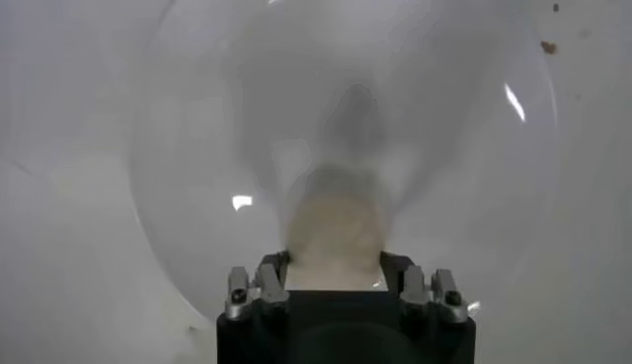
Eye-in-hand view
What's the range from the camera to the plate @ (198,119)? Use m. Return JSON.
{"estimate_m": 0.234}
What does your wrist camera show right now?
My black gripper is holding a pale, rounded object over a shiny, round whitish plate on a light surface.
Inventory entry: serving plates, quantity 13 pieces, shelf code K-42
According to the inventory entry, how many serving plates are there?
There are 13 pieces listed in the entry.
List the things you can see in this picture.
A black gripper, a pale rounded object, a round whitish plate, a light surface and a few small brown specks.
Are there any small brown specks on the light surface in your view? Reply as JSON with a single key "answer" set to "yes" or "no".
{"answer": "yes"}
